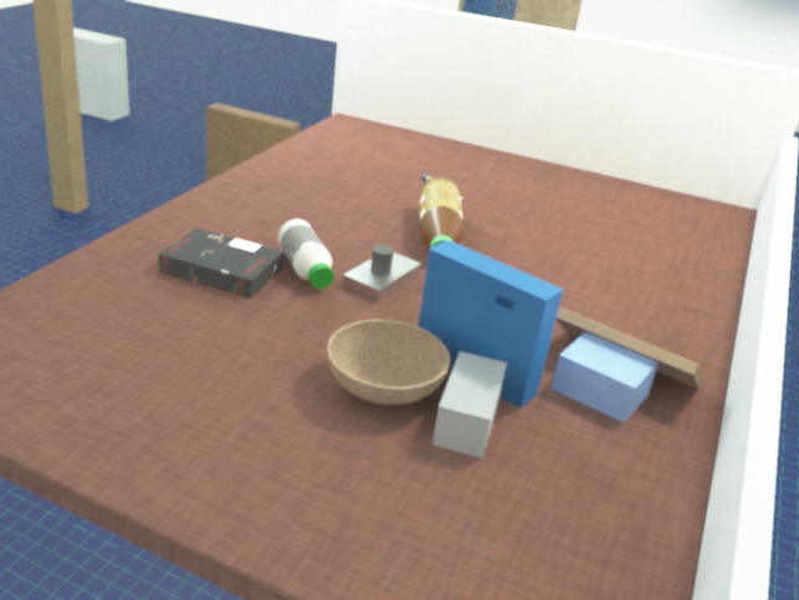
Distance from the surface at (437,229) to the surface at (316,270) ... 0.200 m
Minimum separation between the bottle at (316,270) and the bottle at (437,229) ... 0.139 m
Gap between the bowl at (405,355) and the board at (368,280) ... 0.117 m
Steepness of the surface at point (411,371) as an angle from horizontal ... 33°
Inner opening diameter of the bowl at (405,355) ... 0.118 m
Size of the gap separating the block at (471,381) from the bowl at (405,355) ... 0.005 m
